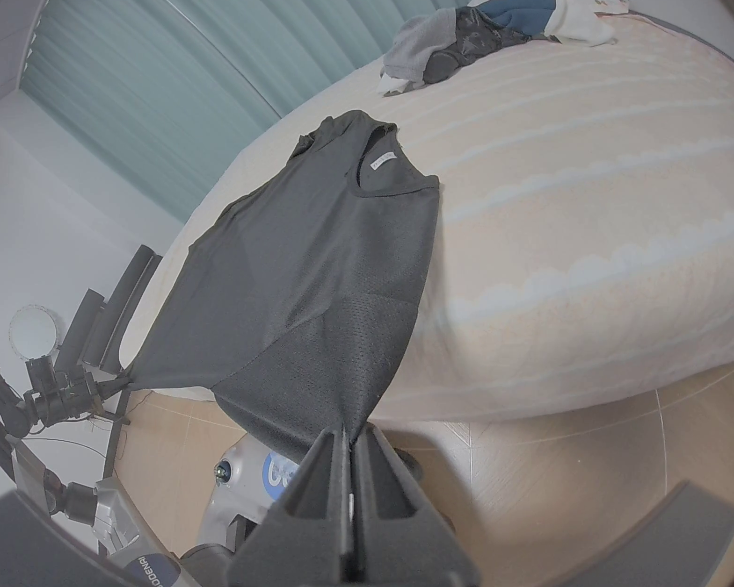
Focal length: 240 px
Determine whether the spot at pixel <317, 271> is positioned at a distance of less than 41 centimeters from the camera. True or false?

True

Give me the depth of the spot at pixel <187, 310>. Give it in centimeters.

Approx. 33.5 centimeters

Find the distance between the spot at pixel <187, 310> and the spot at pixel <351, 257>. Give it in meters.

Approx. 0.334 meters

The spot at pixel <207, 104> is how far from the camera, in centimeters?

Approx. 123.1 centimeters

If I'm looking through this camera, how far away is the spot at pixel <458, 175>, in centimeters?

Approx. 19.8 centimeters

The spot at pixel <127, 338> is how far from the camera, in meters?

Approx. 0.594 meters

